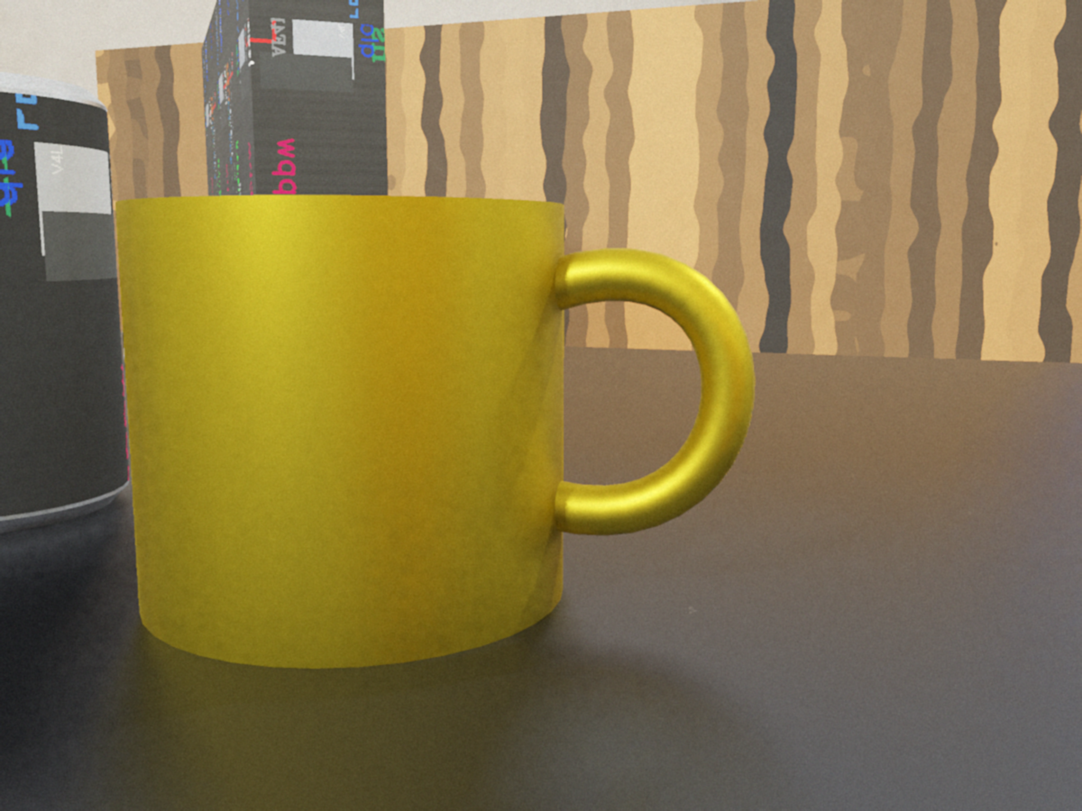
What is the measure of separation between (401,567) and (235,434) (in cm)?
3.5

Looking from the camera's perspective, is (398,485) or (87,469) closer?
(398,485)

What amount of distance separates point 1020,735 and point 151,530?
14.5 cm

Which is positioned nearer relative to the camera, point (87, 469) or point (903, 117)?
point (87, 469)

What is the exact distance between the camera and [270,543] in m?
0.174

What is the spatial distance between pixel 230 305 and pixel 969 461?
26.0cm

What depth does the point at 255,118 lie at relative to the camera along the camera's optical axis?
413 millimetres

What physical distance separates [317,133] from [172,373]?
0.875ft

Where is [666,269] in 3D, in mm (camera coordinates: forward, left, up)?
(194, -23, 25)

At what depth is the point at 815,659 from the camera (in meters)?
0.181

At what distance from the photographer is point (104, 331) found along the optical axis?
0.277 m

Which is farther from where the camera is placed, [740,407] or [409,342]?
[740,407]

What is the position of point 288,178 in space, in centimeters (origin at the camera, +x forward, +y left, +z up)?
(42.0, 10.0, 9.0)

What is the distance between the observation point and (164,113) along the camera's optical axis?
1.217m

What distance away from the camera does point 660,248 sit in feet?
3.439

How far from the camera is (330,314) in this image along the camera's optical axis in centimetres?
16.8

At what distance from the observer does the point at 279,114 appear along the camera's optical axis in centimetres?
41.6
